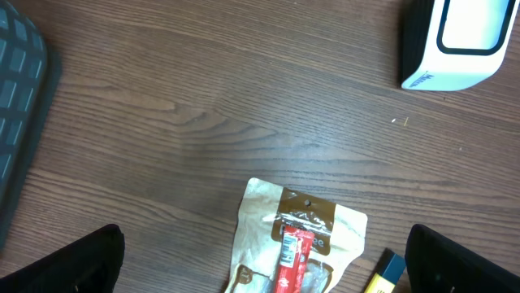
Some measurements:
With x counting up from the image's left edge, would assigning the packet at 277,207's x to the yellow highlighter at 388,273 by mistake give an x that is too large or too small?
[1] too small
[2] too large
1
Compared with the yellow highlighter at 388,273, does the packet at 277,207 have more room between it and the photo's top edge?
[1] no
[2] yes
1
Reading the image from its top edge downward, does the yellow highlighter at 388,273 come before the packet at 277,207?
[1] no
[2] yes
1
Is the yellow highlighter at 388,273 the wrong answer to 'which is more to the right in this image, the yellow highlighter at 388,273 or the packet at 277,207?'
[1] no
[2] yes
1
